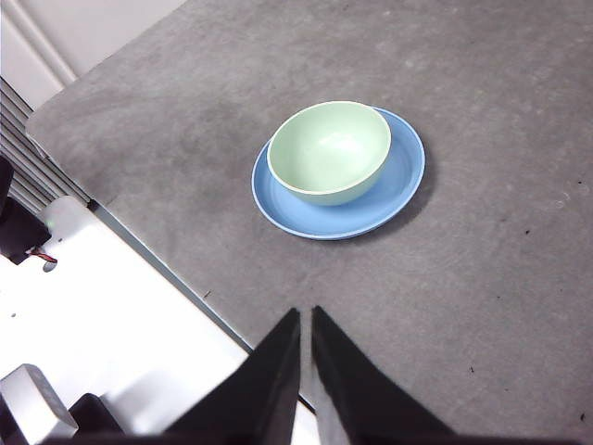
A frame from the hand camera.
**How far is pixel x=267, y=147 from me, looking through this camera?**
Looks like 51.3 centimetres.

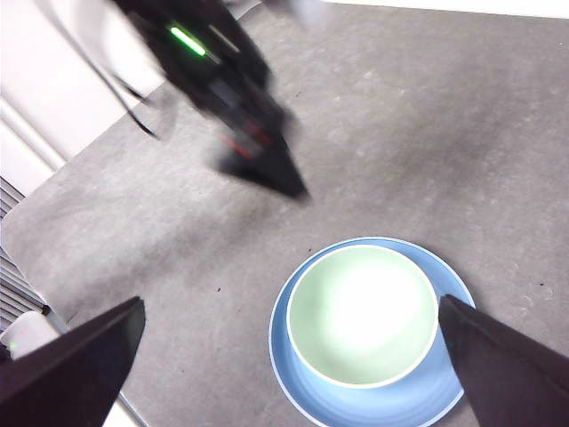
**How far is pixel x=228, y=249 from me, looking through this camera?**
Looks like 52.6 centimetres.

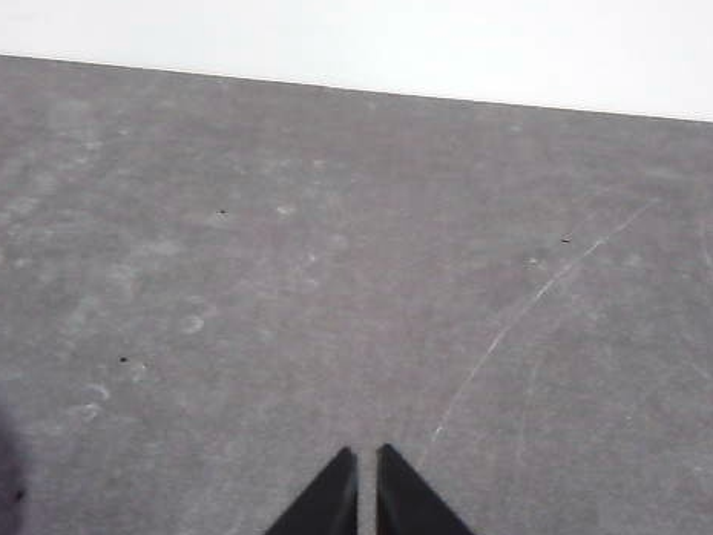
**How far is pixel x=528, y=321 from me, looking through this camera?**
Looks like 37.6 centimetres.

